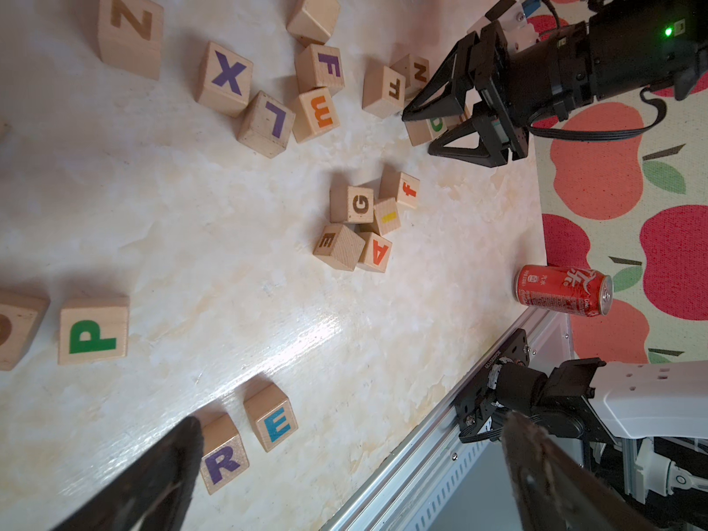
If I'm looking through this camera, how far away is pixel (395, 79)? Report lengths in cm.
28.2

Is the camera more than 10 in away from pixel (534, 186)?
yes

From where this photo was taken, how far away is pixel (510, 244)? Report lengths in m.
0.493

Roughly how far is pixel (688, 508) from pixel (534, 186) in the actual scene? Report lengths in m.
1.216

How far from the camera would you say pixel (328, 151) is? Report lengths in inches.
10.8

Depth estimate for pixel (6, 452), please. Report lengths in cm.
16.3

